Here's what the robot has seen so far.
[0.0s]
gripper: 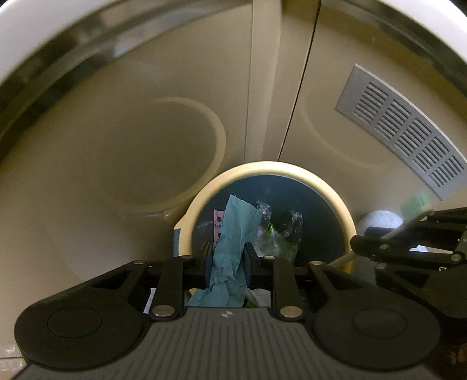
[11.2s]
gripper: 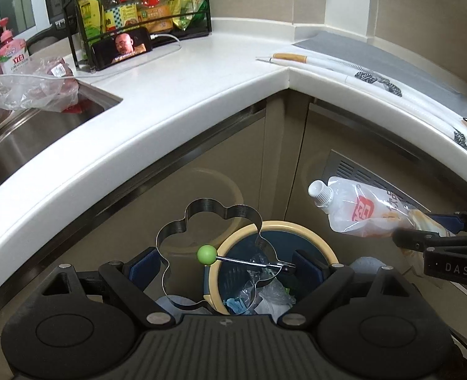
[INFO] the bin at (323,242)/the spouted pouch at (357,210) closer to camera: the spouted pouch
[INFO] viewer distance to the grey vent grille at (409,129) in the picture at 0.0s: 0.202 m
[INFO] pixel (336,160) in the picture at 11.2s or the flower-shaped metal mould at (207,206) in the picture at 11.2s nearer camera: the flower-shaped metal mould at (207,206) in the picture at 11.2s
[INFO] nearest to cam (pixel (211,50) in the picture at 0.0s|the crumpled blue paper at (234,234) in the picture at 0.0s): the crumpled blue paper at (234,234) in the picture at 0.0s
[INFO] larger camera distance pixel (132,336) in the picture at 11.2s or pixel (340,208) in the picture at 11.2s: pixel (340,208) in the picture at 11.2s
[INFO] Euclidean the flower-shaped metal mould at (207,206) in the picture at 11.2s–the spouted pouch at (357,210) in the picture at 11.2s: 0.126 m
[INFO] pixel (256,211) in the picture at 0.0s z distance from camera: 0.156 m
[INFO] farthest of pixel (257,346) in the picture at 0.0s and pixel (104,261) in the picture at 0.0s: pixel (104,261) in the picture at 0.0s
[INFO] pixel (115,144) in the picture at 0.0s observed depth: 0.155 m
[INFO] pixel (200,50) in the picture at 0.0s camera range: 0.160 m
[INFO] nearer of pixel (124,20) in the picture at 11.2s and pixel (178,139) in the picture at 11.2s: pixel (178,139) in the picture at 11.2s
